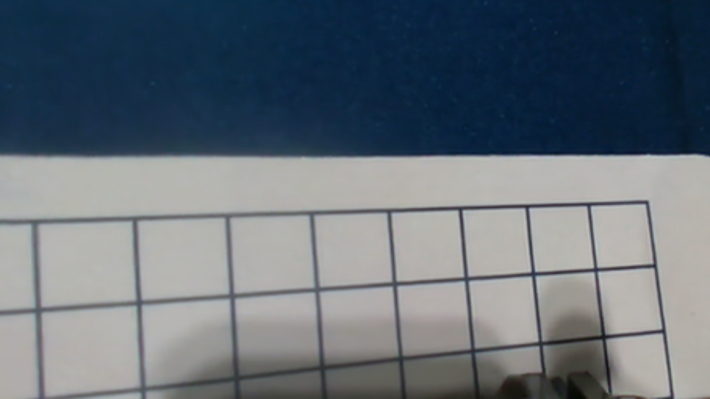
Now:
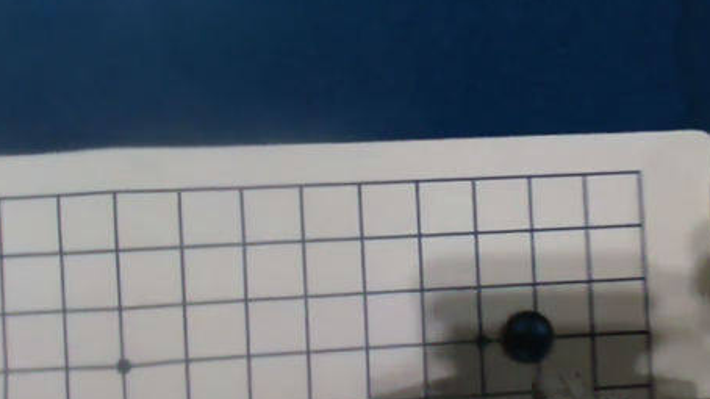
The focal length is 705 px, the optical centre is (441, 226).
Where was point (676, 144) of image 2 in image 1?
[683, 170]
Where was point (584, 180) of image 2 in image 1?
[589, 211]
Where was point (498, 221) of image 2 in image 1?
[501, 261]
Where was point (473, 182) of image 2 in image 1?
[468, 211]
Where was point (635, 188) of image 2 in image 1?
[645, 221]
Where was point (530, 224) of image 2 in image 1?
[532, 265]
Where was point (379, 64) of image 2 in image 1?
[337, 54]
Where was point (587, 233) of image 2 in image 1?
[596, 277]
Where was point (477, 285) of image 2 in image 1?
[472, 348]
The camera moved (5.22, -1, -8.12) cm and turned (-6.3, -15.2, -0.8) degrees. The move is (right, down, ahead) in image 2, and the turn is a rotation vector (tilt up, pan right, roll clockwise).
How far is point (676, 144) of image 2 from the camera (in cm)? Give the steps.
In image 1: (683, 170)
Lens distortion: small
Corrected for the turn = (683, 170) rotated by (6.3, 15.2, 0.8) degrees = (927, 82)
Disparity in x = 927 − 676 = 251 px
Pixels from centre = 927 − 441 = 486 px
Depth = (focal length × move right − pixels from centre × move ahead) ÷ disparity = (705 × 5.22 − 486 × (-8.12)) ÷ 251 = (3680.1 − (-3946.32)) ÷ 251 = 7626.42 ÷ 251 = 30.4 cm
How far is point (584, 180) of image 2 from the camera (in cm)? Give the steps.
In image 1: (589, 211)
Lens distortion: small
Corrected for the turn = (589, 211) rotated by (6.3, 15.2, 0.8) degrees = (804, 131)
Disparity in x = 804 − 584 = 220 px
Pixels from centre = 804 − 441 = 363 px
Depth = (focal length × move right − pixels from centre × move ahead) ÷ disparity = (705 × 5.22 − 363 × (-8.12)) ÷ 220 = (3680.1 − (-2947.56)) ÷ 220 = 6627.66 ÷ 220 = 30.1 cm
